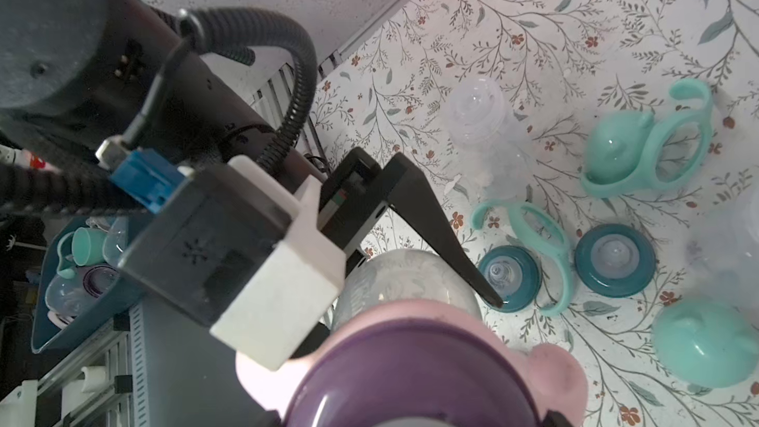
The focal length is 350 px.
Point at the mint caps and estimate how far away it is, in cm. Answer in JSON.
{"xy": [704, 336], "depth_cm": 26.3}
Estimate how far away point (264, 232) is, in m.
0.082
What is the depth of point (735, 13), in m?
0.354
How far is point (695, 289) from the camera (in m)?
0.312
